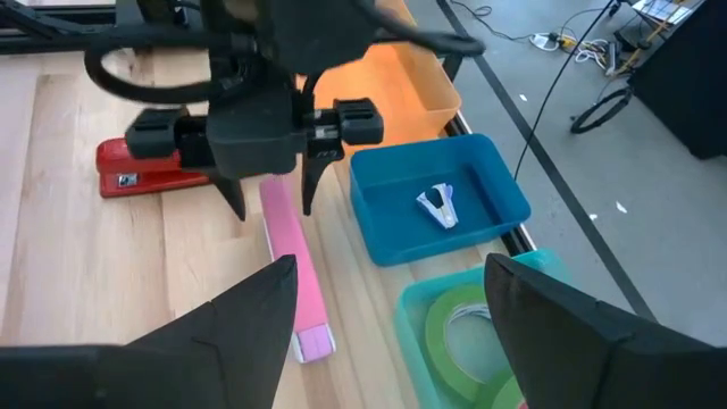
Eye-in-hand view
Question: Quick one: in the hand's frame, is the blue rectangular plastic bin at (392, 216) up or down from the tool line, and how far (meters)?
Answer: down: 0.116 m

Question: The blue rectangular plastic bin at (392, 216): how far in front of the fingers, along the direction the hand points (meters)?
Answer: 0.328 m

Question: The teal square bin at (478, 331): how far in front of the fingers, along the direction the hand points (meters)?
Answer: 0.229 m

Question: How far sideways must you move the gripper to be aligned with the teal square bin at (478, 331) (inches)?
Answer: right: 4.6 in

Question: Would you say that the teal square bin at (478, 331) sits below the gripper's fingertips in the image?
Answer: yes

